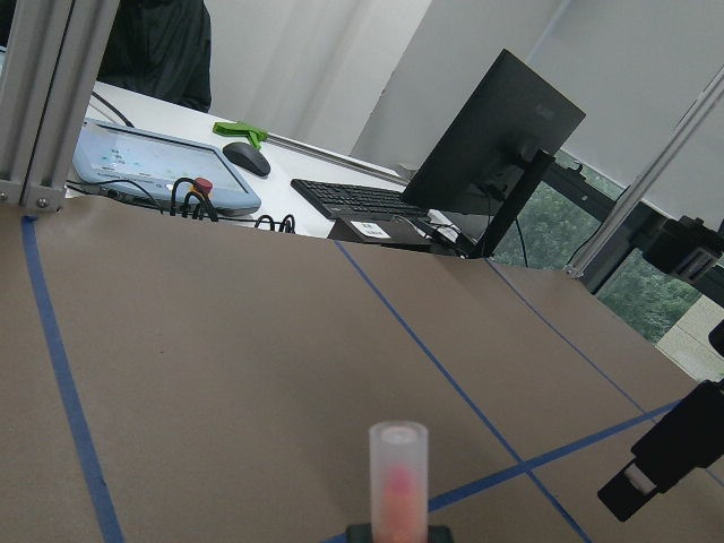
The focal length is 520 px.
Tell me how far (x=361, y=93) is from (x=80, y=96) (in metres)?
2.007

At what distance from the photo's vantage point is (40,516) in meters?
0.279

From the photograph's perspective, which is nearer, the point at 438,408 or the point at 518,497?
the point at 518,497

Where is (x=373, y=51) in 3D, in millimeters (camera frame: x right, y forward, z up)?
(51, 2272, 962)

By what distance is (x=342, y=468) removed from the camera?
415mm

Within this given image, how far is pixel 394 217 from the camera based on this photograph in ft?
3.942

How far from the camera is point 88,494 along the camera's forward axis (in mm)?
301

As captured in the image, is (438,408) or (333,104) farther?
(333,104)

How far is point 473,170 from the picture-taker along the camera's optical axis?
1.070 meters

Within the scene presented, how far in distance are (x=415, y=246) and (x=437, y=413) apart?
55.3 cm

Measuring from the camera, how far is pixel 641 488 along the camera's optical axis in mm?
317

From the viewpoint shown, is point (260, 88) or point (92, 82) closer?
point (92, 82)

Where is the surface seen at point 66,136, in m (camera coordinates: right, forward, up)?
(-0.257, 0.456, 0.120)

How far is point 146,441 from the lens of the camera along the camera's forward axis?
34.8cm

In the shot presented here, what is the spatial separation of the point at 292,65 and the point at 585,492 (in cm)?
232.7

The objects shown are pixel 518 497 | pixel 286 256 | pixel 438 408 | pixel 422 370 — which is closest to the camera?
pixel 518 497

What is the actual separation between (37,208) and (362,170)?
115.1 centimetres

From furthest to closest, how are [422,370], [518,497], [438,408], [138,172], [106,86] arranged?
[106,86] → [138,172] → [422,370] → [438,408] → [518,497]

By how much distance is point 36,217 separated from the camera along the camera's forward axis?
468 mm

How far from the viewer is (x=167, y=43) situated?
1332mm

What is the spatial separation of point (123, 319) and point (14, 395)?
111 mm

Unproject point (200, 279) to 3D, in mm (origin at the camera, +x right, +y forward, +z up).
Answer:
(-162, 527, -6)

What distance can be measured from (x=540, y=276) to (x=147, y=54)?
3.580 feet
